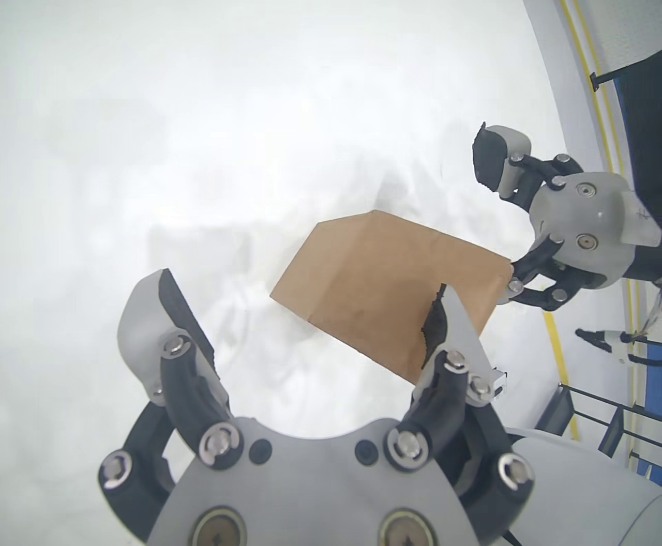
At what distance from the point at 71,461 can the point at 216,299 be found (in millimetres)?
154

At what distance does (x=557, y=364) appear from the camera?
1.72 m

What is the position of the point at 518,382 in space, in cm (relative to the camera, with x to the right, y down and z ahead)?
(128.4, 66.6, 150.1)

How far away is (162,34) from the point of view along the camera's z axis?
0.15m

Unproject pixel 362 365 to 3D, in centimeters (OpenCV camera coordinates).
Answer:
(4.9, 9.3, 26.1)

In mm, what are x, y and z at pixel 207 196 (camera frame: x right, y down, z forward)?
(-80, -59, 179)

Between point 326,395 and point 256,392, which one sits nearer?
point 256,392

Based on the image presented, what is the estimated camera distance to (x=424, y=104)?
262 mm

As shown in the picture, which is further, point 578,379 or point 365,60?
point 578,379

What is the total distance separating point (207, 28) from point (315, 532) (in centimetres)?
27.2

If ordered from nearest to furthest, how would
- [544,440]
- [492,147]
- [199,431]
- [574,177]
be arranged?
[199,431] → [574,177] → [492,147] → [544,440]

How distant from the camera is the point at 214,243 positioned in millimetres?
184

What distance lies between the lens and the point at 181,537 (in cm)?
4.3

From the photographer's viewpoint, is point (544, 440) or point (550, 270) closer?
point (550, 270)

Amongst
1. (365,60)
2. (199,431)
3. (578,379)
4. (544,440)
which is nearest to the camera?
(199,431)

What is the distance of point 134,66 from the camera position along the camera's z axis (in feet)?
0.49

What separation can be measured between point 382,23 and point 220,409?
34.5 centimetres

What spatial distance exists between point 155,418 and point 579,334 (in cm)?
281.9

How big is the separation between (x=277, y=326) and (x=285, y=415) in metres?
0.09

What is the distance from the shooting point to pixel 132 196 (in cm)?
15.9

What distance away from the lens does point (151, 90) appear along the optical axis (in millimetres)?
157

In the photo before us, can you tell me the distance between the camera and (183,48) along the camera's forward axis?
16.1 cm

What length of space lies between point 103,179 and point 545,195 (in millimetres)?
295
